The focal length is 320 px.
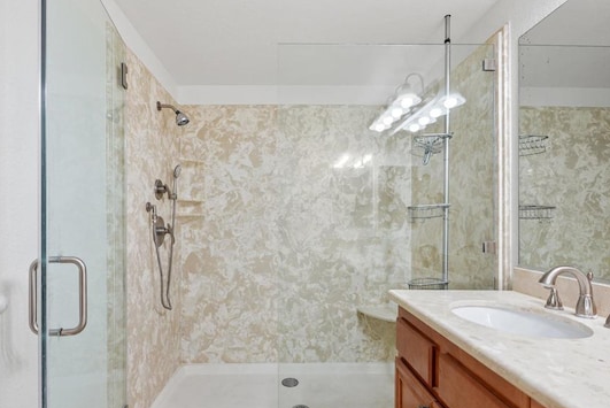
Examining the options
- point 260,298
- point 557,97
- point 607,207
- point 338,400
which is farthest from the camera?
point 260,298

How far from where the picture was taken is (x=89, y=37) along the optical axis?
1.07m

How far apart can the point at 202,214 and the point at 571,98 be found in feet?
7.71

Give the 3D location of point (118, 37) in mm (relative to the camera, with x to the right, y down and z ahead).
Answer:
(-864, -766, 1439)

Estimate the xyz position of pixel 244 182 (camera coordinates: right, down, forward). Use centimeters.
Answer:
(-53, -18, 268)

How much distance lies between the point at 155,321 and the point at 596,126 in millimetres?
2421

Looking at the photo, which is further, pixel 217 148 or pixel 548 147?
pixel 217 148

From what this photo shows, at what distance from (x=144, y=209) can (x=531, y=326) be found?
2.01 m

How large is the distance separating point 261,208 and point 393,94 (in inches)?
52.8

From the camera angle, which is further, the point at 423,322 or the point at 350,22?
the point at 350,22

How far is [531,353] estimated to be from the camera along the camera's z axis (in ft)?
2.45

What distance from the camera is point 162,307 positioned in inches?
85.3

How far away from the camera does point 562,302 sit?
49.1 inches

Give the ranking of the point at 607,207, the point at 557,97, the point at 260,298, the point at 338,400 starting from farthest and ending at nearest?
the point at 260,298, the point at 338,400, the point at 557,97, the point at 607,207

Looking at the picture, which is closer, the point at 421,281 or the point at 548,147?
the point at 548,147

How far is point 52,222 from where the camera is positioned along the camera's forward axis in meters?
0.78

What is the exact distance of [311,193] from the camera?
189 cm

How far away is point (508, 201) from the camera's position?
163 cm

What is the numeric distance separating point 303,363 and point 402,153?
1378 millimetres

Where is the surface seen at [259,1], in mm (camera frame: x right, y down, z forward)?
(-249, -1055, 1694)

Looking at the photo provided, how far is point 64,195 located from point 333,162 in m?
1.35

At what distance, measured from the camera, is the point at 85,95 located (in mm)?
1040

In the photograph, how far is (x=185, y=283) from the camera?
2594 millimetres
